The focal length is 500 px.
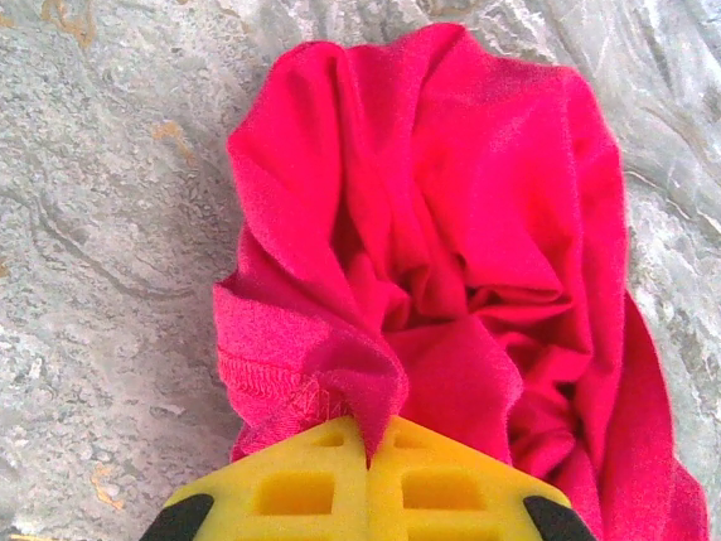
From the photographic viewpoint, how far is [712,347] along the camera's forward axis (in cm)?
38.9

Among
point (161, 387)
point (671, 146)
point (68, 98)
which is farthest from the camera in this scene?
point (671, 146)

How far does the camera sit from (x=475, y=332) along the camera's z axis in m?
0.16

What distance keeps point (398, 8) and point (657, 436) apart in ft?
0.64

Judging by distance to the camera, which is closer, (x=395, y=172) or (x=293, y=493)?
(x=293, y=493)

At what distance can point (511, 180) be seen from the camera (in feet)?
0.57

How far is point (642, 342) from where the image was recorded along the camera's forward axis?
201 mm

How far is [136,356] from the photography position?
0.508 feet

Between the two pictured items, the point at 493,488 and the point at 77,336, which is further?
the point at 77,336

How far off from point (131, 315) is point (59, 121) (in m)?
0.06

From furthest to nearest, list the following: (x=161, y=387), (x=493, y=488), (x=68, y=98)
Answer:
(x=161, y=387)
(x=68, y=98)
(x=493, y=488)

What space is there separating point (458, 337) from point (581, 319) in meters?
0.06

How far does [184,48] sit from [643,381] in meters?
0.21

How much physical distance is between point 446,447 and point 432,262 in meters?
0.10

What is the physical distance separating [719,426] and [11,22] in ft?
1.69

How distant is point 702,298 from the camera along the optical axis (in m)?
0.37

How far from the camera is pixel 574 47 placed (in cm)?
26.6

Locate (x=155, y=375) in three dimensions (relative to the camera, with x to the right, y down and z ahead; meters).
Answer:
(-0.066, 0.033, 0.158)

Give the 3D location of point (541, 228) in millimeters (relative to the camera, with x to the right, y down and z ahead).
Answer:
(68, -16, 186)

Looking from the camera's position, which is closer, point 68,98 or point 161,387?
point 68,98

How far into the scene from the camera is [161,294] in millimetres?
158

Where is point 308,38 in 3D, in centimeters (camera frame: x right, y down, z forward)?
(-1.9, -8.5, 17.9)

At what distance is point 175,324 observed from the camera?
0.16 metres
